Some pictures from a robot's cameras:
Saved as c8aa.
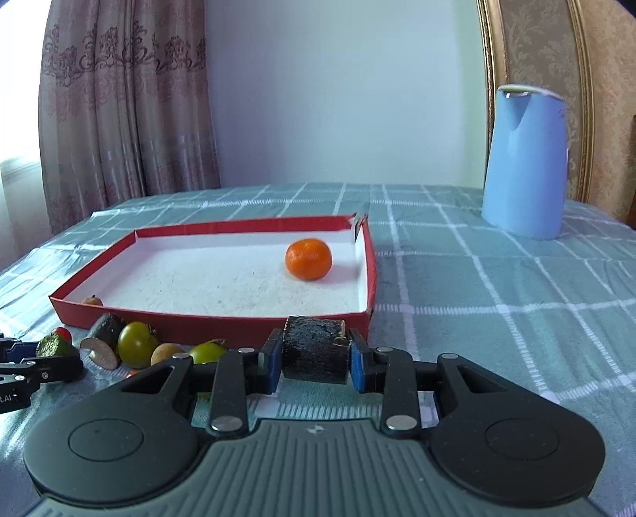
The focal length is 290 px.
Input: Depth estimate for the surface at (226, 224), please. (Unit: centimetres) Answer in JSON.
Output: {"value_cm": 37}
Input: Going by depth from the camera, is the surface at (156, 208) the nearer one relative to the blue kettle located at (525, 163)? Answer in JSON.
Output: {"value": false}
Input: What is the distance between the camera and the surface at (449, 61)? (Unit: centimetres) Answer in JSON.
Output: {"value_cm": 79}
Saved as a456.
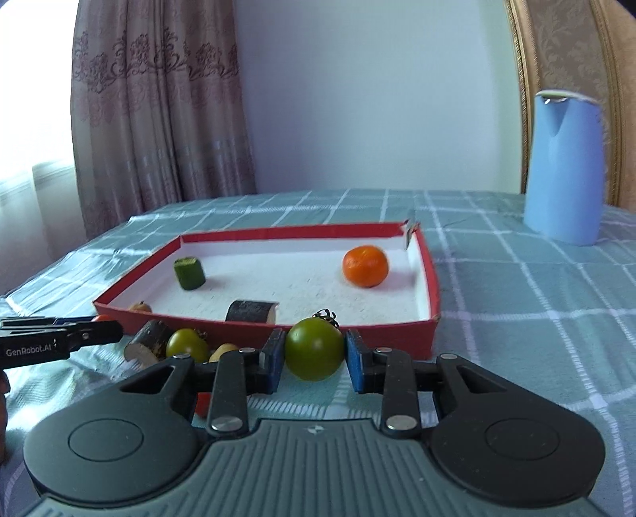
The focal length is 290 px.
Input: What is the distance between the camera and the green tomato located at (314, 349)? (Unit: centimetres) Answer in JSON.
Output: {"value_cm": 12}
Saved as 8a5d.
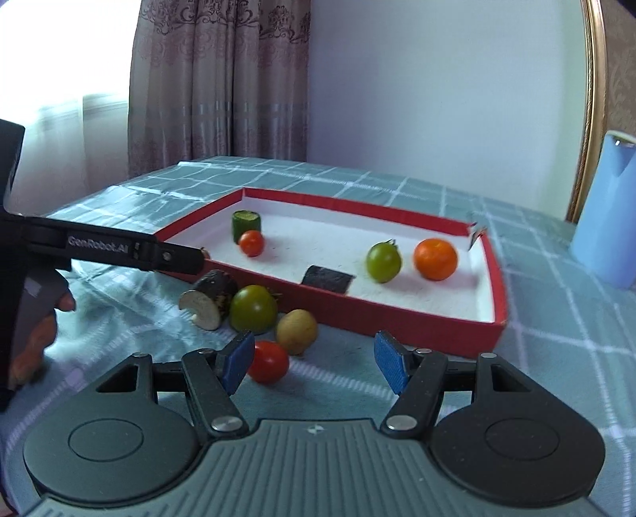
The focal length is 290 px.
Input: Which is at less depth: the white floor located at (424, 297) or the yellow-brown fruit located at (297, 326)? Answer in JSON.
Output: {"value": "yellow-brown fruit"}
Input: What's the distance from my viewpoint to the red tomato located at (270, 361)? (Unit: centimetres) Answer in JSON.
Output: {"value_cm": 16}
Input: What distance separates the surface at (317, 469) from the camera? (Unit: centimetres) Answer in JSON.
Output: {"value_cm": 4}
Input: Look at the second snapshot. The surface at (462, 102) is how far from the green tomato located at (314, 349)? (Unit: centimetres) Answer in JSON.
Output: {"value_cm": 109}
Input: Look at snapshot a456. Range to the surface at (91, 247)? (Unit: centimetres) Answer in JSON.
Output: {"value_cm": 54}
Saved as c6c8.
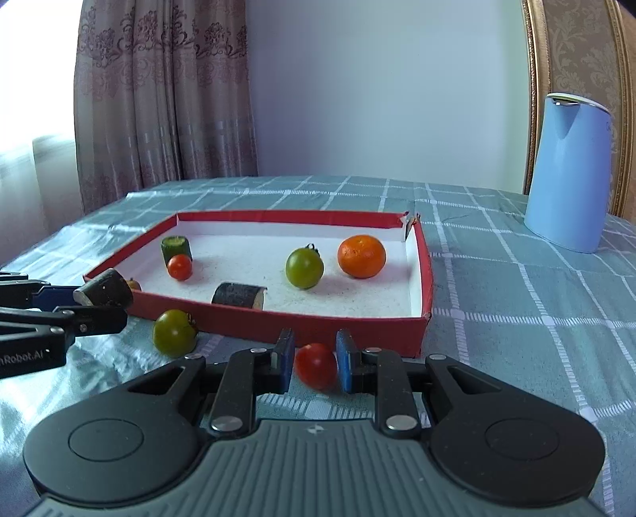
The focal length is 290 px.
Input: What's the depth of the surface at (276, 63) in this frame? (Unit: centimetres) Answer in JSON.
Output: {"value_cm": 113}
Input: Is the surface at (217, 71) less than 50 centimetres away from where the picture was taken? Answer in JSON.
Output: {"value": false}
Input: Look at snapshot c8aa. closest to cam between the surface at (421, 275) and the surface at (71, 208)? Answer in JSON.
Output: {"value": "surface at (421, 275)"}
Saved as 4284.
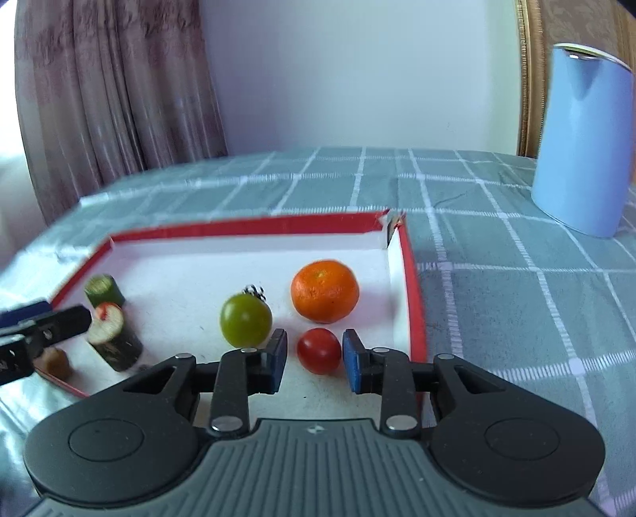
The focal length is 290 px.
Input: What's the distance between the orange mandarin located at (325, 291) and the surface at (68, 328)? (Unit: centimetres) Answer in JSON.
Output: {"value_cm": 17}
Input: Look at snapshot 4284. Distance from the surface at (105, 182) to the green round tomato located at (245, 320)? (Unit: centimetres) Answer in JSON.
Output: {"value_cm": 98}
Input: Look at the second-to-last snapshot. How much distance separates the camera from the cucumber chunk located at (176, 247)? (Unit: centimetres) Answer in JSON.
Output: {"value_cm": 30}
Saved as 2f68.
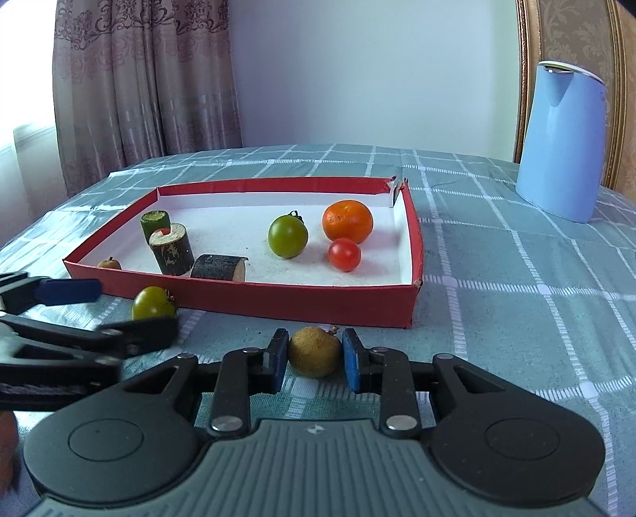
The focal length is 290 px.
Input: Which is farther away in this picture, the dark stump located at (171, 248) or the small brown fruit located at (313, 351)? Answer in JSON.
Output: {"value": "dark stump"}
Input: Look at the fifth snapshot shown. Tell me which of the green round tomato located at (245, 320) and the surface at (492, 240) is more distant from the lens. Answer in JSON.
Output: {"value": "surface at (492, 240)"}
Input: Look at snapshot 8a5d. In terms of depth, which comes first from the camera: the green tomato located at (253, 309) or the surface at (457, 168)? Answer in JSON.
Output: {"value": "green tomato located at (253, 309)"}
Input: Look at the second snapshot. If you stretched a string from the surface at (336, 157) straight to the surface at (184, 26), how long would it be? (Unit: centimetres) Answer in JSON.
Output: {"value_cm": 92}
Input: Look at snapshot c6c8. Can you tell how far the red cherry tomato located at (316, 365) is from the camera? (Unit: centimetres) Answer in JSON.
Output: {"value_cm": 15}
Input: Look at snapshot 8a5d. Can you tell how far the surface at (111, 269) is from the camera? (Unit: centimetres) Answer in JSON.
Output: {"value_cm": 26}
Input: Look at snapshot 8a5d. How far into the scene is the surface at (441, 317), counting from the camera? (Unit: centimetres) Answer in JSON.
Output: {"value_cm": 18}
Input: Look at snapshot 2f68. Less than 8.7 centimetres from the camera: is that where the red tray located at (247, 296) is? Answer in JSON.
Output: {"value": false}
